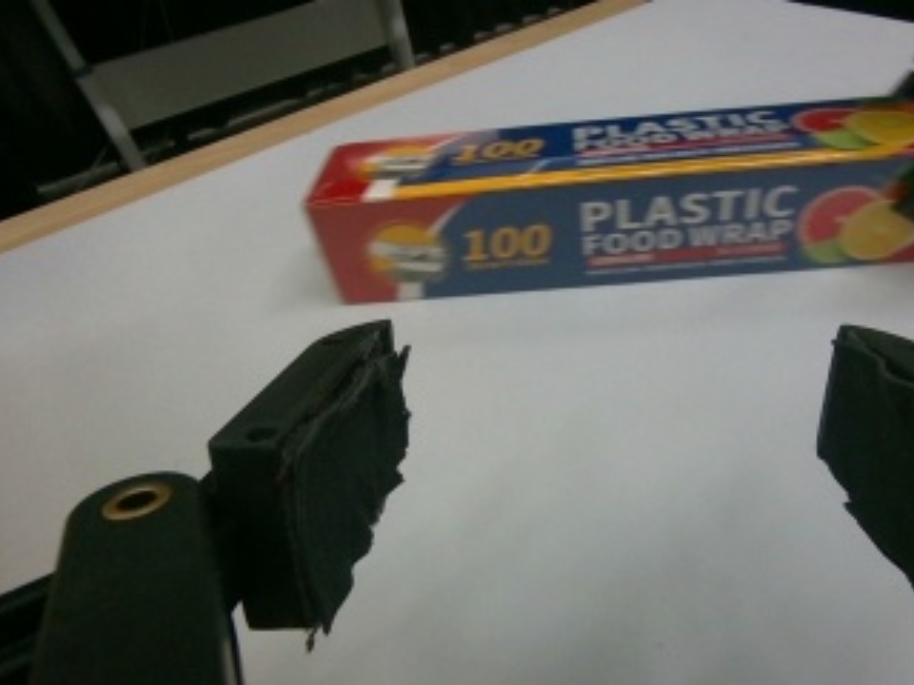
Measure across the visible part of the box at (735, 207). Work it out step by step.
Actual span: about 7.0 cm
Endpoints: (728, 109), (740, 271)
Apparent span = sqrt((740 - 728)^2 + (271 - 109)^2) = 162 px
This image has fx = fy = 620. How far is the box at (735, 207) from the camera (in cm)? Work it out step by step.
Depth = focal length * actual span / apparent span = 620 * 7.0 / 162 = 26.8 cm
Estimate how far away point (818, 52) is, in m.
0.448
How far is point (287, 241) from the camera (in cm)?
32.6
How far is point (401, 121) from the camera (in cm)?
42.4
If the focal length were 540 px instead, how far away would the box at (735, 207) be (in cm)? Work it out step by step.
Depth = focal length * actual span / apparent span = 540 * 7.0 / 162 = 23.3 cm
